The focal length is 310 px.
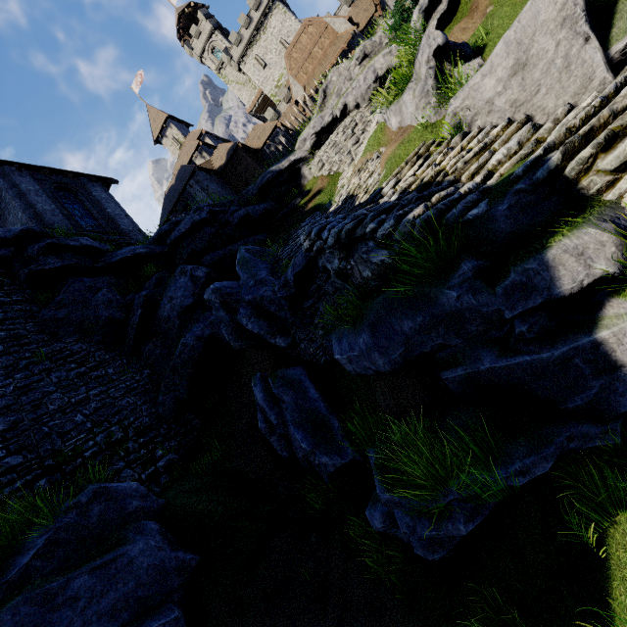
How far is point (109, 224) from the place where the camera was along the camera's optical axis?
62.3 feet

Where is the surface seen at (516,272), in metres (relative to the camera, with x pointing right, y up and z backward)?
(2.01, 0.40, -3.10)

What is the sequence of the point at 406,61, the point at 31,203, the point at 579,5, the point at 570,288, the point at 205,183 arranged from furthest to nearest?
the point at 205,183 > the point at 31,203 > the point at 406,61 > the point at 579,5 > the point at 570,288

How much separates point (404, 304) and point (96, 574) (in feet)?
22.7

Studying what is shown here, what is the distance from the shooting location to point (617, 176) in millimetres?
3041

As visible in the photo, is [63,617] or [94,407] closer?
[63,617]

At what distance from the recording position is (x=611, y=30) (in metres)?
4.39

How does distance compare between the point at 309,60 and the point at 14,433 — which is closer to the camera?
the point at 14,433

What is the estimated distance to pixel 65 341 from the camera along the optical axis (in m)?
12.6

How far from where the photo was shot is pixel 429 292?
3.91m

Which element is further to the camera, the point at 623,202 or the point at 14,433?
the point at 14,433

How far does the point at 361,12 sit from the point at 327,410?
33.8 m

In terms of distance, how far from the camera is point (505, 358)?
3.87 meters

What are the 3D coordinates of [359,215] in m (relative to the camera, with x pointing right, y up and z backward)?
(0.90, 1.95, -6.21)

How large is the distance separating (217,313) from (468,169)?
8727mm

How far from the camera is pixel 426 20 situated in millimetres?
10141

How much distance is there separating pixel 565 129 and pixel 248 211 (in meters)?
15.9

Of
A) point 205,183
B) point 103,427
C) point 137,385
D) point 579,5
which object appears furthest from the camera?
point 205,183

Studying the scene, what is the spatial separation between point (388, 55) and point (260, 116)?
43795 mm

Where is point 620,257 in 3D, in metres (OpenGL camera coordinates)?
(2.66, 0.49, -2.71)

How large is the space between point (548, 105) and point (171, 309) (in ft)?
45.7

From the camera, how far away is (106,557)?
5648mm

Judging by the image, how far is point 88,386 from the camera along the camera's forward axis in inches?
469
